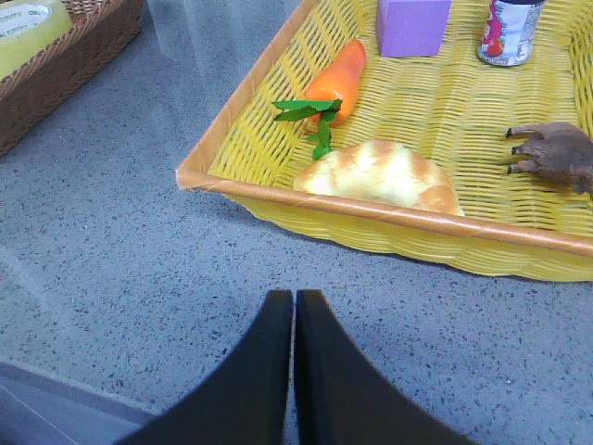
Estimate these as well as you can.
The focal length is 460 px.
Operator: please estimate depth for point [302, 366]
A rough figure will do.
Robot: approx. 0.09 metres
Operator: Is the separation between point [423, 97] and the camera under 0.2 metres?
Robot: no
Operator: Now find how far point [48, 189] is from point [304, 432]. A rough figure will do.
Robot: approx. 0.36 metres
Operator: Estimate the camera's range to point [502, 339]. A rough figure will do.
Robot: approx. 0.26 metres
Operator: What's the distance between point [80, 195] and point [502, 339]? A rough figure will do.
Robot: approx. 0.32 metres
